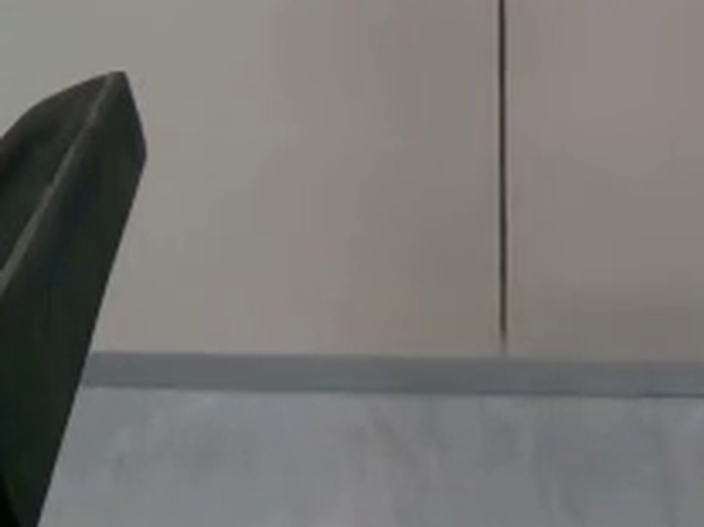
At what distance from the camera does the surface at column 375, row 219 appear?
Answer:
68.6 centimetres.
Checking: how far is the surface at column 396, row 460 from the surface at column 603, row 239?
Answer:
26.4 centimetres.
Let me know the depth of the surface at column 168, row 348.
Answer:
79.1 centimetres.
Not the pixel distance, the real one: how far is the surface at column 675, row 334 from the surface at column 583, row 263?
Answer:
9.6 centimetres.
Between the surface at column 600, row 518 and the surface at column 375, row 219, what's the distance?
Answer:
28.9 centimetres.
